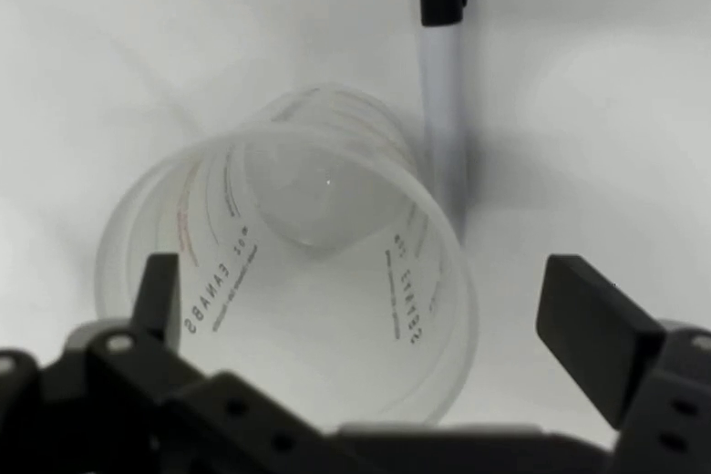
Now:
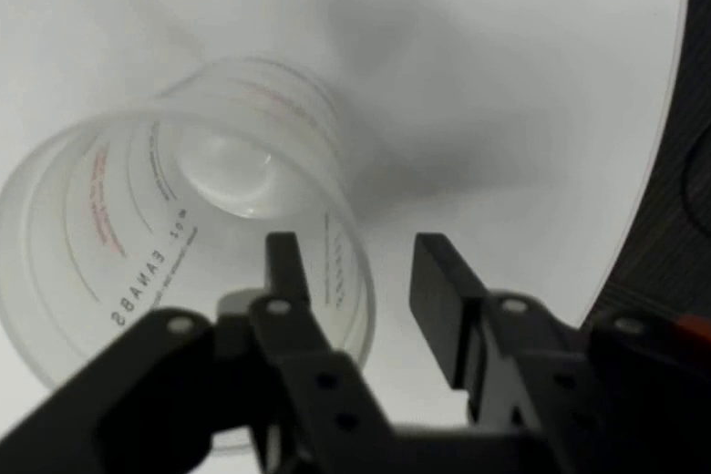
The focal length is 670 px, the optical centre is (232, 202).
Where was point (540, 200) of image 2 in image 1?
out of view
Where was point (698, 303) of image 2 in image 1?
out of view
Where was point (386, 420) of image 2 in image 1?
on the gripper
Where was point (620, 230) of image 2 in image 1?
out of view
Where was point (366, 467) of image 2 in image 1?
on the gripper
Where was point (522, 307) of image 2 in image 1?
on the gripper
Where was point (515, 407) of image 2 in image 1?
on the gripper
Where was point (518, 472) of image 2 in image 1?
on the gripper
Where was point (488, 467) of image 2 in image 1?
on the gripper
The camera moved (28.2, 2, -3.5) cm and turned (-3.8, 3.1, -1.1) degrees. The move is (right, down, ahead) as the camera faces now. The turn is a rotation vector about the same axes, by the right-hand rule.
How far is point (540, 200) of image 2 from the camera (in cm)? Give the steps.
Same point in image 1: out of view, so can't triangulate
Estimated depth ≈ 25.2 cm
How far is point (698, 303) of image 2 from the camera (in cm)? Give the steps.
Same point in image 1: out of view, so can't triangulate
Estimated depth ≈ 103.8 cm
